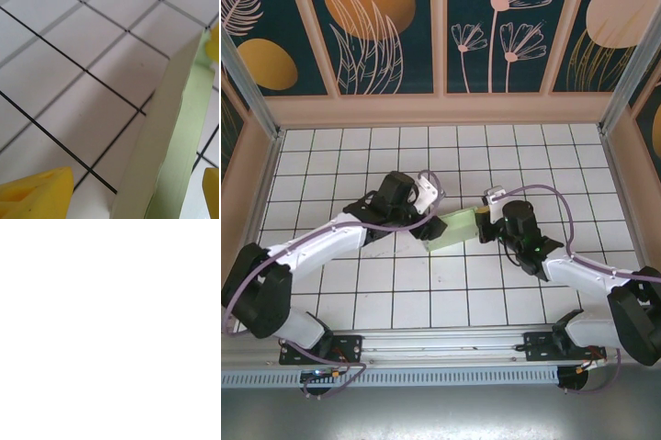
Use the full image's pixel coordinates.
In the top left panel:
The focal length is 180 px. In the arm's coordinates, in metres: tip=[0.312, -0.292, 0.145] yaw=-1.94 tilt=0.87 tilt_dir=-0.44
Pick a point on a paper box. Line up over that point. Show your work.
Paper box: pixel (172, 137)
Going straight down, the gripper lands at: (127, 183)
Offset right in the image ≈ 0.027 m
Offset up in the image ≈ 0.027 m
Image right, in the arm's axes = (cos(yaw), sin(yaw)) = (cos(-1.94), sin(-1.94)) = (-0.361, -0.933)
Image up, in the arm's axes = (-sin(yaw), cos(yaw)) = (0.933, -0.361)
Move = offset right × image right + offset up × image up = 0.027 × (-0.361, -0.933) + 0.027 × (0.933, -0.361) = (0.015, -0.035) m
Target = tip + move = (0.312, -0.292) + (0.015, -0.035) = (0.327, -0.327) m
Distance to move = √(0.015² + (-0.035)²) = 0.038 m
Already lined up (within 0.02 m)? 0.038 ≥ 0.02, so no
